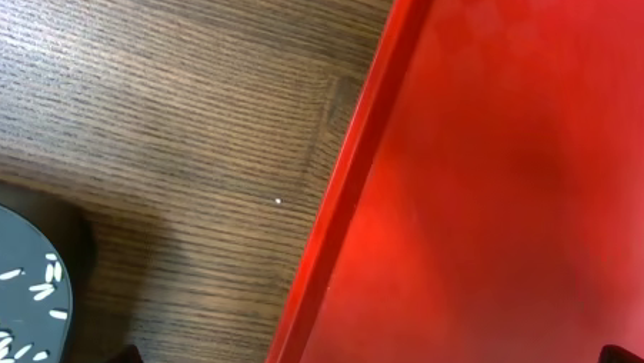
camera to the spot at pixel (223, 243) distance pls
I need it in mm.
I'd say 169 mm.

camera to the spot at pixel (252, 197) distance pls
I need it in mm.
I'd say 168 mm.

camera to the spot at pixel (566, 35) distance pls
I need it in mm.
I'd say 172 mm.

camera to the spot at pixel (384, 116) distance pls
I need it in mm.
I'd say 166 mm.

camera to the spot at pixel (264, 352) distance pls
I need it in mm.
I'd say 177 mm.

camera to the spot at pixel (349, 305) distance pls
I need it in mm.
I'd say 176 mm.

